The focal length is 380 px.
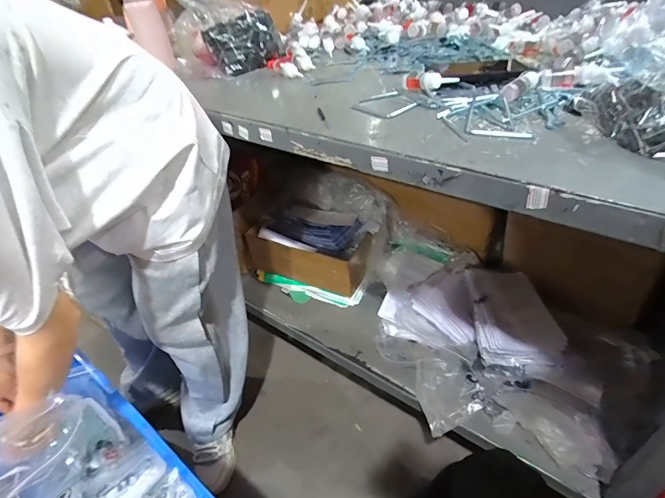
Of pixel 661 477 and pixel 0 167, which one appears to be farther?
pixel 661 477

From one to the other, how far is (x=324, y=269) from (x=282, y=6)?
72.9 cm

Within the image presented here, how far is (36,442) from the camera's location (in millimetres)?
573

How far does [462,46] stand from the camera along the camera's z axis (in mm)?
847

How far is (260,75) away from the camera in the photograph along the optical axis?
0.853m

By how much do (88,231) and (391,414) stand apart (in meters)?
0.839

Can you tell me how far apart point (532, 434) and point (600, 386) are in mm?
166

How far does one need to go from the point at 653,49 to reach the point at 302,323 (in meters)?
0.844

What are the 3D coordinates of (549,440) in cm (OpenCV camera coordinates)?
(41.8, 37.0, 73.1)

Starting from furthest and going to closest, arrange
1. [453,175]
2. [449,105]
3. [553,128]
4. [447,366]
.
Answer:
[447,366]
[449,105]
[553,128]
[453,175]

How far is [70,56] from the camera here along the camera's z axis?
456 millimetres

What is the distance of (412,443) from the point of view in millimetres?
940

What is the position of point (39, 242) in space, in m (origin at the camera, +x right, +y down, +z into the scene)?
(-0.325, -0.008, 0.422)

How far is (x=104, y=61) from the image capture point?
0.488m

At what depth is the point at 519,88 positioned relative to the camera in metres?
0.599

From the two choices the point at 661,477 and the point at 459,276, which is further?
the point at 459,276

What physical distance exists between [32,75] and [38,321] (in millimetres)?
281

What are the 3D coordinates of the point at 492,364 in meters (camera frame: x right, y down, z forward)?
(0.339, 0.246, 0.806)

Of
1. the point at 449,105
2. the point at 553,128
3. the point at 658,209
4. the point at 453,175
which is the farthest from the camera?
the point at 449,105

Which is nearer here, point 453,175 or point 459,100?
point 453,175

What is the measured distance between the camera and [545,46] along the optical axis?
78.5 centimetres

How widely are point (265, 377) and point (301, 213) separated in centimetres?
50.3

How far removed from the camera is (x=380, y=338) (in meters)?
0.948
